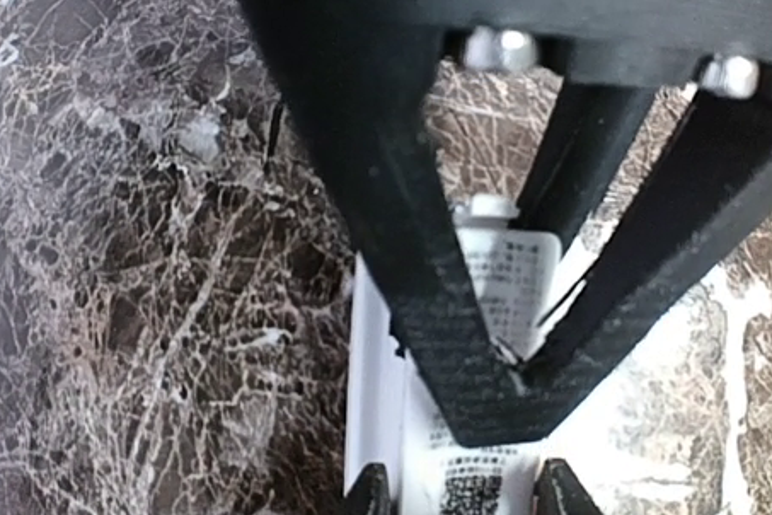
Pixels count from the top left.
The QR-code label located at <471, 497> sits 5 millimetres from the gripper's fingertips.
